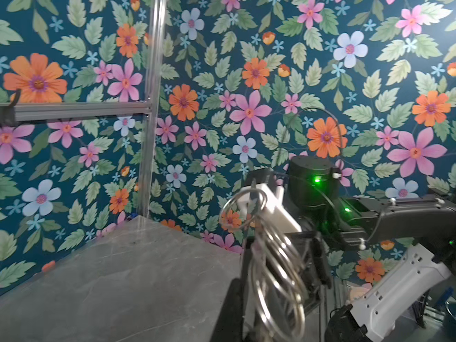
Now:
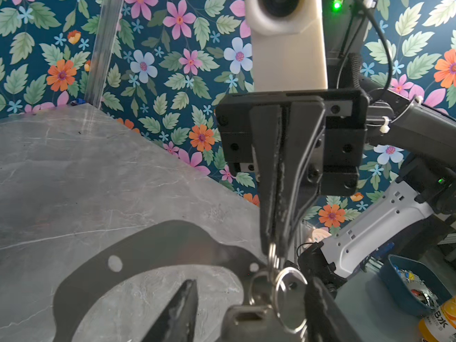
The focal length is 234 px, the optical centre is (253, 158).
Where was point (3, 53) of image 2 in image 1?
[81, 201]
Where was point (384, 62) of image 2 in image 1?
[365, 121]
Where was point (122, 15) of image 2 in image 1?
[155, 144]
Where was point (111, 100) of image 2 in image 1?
[156, 207]
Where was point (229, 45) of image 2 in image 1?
[235, 143]
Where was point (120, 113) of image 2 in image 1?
[164, 215]
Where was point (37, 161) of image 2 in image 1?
[106, 276]
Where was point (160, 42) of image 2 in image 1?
[184, 155]
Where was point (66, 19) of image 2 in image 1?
[119, 162]
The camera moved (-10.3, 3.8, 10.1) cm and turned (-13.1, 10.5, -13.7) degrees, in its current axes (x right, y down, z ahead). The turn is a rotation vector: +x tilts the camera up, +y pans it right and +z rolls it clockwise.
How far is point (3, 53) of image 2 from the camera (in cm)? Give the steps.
Same point in image 1: (81, 201)
Lens distortion: small, but non-square pixels can throw off triangulation
Depth by eye: about 48.4 cm
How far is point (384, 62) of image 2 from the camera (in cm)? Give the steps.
Same point in image 1: (365, 121)
Lens distortion: small, but non-square pixels can throw off triangulation
Depth by eye: about 60.1 cm
